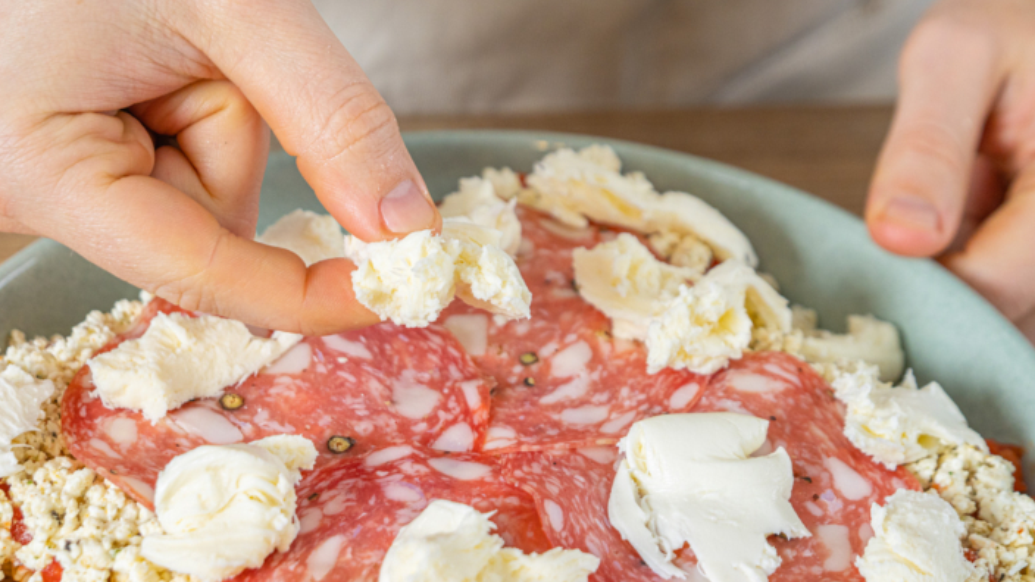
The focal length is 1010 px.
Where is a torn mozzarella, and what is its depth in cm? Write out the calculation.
Pixel: (183, 362)
Opposite edges: (94, 384), (302, 337)
Apparent size = sqrt((302 - 94)^2 + (384 - 337)^2) = 213 px
Real size: about 4.5 cm
Distance = focal length * real size / apparent size = 1010 * 4.5 / 213 = 21.3 cm
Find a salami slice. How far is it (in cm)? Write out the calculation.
Pixel: (300, 401)
Opposite edges: (68, 440), (482, 378)
Apparent size = sqrt((482 - 68)^2 + (440 - 378)^2) = 419 px
Real size: about 9.1 cm
Distance = focal length * real size / apparent size = 1010 * 9.1 / 419 = 21.9 cm
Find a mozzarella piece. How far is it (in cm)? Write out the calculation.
Pixel: (628, 202)
Opposite edges: (531, 172), (757, 260)
Apparent size = sqrt((757 - 531)^2 + (260 - 172)^2) = 243 px
Real size: about 6.8 cm
Distance = focal length * real size / apparent size = 1010 * 6.8 / 243 = 28.3 cm
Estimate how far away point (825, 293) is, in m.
0.283
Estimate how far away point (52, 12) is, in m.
0.176
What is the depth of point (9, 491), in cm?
19.7
